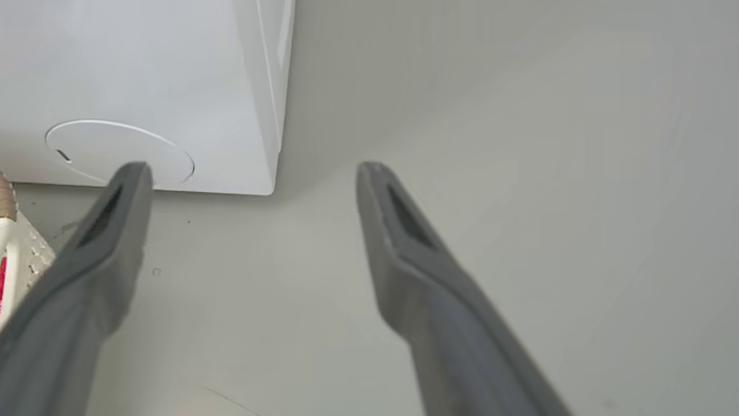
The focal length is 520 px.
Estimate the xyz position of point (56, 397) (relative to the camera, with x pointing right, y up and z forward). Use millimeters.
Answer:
(-40, -25, 63)

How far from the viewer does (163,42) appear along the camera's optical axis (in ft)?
0.83

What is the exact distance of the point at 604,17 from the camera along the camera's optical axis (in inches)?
22.26

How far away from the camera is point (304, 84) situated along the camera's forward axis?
20.26 inches

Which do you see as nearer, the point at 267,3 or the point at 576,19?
the point at 267,3

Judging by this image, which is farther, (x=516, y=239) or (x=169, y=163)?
(x=516, y=239)

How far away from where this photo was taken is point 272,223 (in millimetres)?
449

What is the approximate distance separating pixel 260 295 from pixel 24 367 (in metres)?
0.37

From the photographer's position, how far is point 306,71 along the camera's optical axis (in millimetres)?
522

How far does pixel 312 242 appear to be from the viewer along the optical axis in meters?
0.45

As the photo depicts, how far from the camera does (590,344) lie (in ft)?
1.41

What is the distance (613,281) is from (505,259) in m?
0.08

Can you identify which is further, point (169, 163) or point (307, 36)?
point (307, 36)

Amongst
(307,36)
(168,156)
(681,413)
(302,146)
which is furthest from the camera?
(307,36)

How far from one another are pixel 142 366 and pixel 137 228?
352mm

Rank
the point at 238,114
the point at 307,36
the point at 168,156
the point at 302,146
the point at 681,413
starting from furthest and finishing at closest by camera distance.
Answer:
1. the point at 307,36
2. the point at 302,146
3. the point at 681,413
4. the point at 168,156
5. the point at 238,114

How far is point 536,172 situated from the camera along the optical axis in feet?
1.60

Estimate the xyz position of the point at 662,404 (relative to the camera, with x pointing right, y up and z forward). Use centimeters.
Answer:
(19.4, -13.2, 41.6)

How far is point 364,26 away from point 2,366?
53.7 centimetres

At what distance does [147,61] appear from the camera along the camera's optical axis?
10.45 inches

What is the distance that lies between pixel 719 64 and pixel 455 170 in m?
0.27

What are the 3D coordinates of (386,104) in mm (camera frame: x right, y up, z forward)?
(15, 101, 509)

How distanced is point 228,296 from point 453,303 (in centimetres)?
36.5
